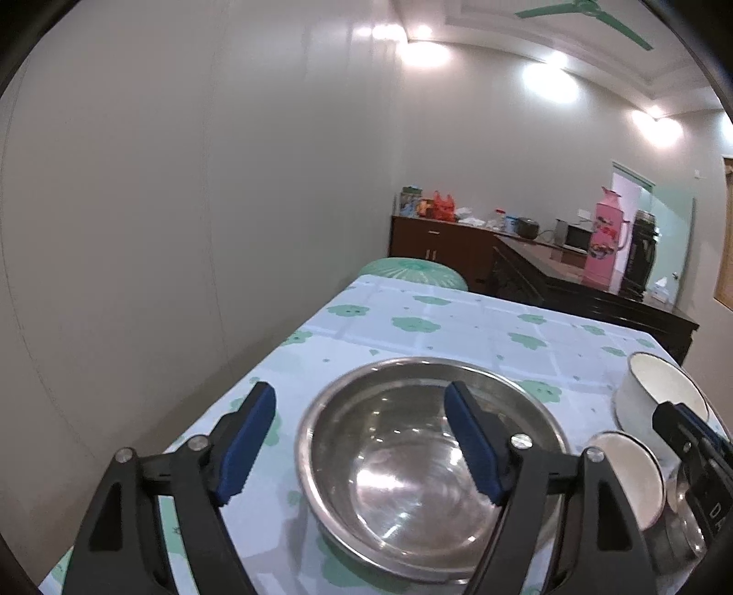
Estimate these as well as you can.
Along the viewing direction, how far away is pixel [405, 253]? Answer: around 2.62 metres
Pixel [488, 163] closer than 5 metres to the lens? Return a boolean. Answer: true
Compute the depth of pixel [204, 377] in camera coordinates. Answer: around 0.54 metres
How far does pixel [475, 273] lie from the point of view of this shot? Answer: around 2.50 metres
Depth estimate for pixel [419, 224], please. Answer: around 2.49 metres
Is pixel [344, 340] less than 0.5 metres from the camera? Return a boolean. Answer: true
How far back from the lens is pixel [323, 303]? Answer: around 1.19 metres
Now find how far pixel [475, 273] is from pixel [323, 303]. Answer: around 1.85 metres
